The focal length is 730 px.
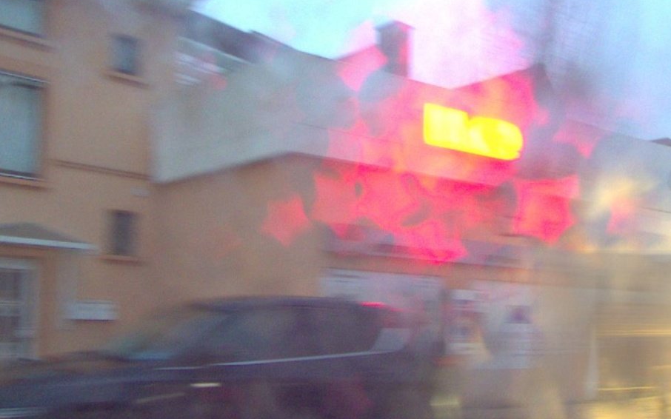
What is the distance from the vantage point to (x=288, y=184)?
34.9 ft

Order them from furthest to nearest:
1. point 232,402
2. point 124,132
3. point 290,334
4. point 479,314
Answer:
point 124,132
point 479,314
point 290,334
point 232,402

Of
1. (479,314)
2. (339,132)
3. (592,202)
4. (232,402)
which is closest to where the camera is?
(232,402)

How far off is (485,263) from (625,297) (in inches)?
204

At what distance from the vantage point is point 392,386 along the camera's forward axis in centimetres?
614

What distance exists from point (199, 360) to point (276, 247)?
5442mm

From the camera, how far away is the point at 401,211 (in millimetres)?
11742

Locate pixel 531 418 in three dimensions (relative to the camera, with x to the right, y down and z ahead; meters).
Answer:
(2.26, 2.31, 8.26)

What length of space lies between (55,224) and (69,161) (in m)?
1.17

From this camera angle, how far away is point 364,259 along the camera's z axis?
1129cm

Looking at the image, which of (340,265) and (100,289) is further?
(100,289)

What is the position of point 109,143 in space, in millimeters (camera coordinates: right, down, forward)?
(-3939, -1094, 12809)

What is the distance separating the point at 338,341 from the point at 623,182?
10.4m

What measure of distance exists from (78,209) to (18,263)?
4.24 feet

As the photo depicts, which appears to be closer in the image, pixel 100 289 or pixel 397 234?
pixel 397 234

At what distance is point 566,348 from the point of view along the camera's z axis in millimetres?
13702

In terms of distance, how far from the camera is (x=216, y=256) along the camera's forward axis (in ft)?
38.5

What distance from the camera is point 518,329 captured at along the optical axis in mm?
13028

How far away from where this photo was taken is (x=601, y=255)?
1397cm

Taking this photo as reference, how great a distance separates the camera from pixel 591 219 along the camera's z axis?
14.2 metres

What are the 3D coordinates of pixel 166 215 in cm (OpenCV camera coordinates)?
(-303, 11, 1302)

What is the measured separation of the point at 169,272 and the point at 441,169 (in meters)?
5.02

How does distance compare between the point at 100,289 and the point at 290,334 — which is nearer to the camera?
the point at 290,334
